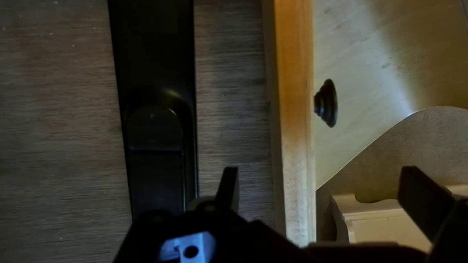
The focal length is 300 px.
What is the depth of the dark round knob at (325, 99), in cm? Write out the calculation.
Real size ~ 2.7 cm
Edges: (325, 80), (326, 124)
Size in pixels = sqrt((326 - 325)**2 + (124 - 80)**2) = 44 px
Distance = focal length * real size / size in pixels = 300 * 2.7 / 44 = 18.4 cm
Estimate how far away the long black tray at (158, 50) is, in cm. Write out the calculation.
Real size ~ 4.7 cm
Edges: (119, 104), (195, 102)
Size in pixels = sqrt((195 - 119)**2 + (104 - 102)**2) = 76 px
Distance = focal length * real size / size in pixels = 300 * 4.7 / 76 = 18.6 cm
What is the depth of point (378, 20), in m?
0.41
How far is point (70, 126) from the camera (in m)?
0.21
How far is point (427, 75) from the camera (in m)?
0.42
